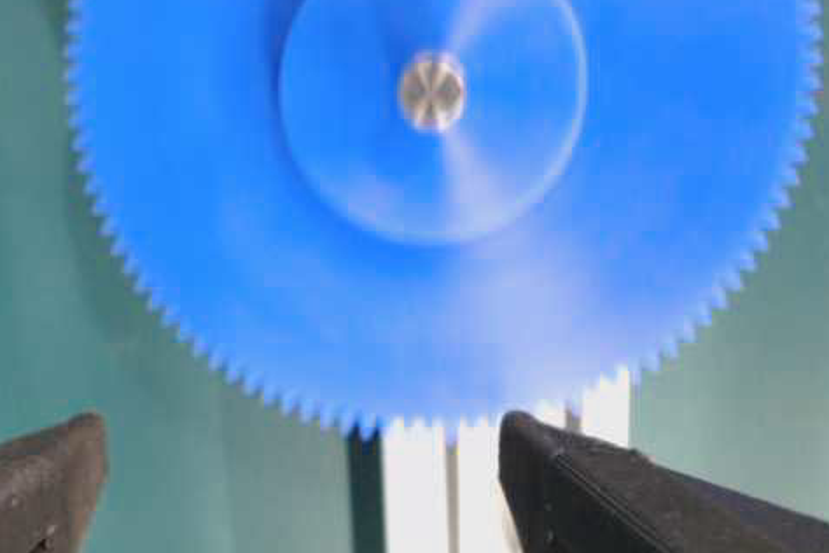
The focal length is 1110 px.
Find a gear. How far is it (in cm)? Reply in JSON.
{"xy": [431, 198], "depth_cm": 23.0}
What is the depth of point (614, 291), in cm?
24.0
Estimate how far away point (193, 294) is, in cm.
24.9
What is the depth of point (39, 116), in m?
0.29
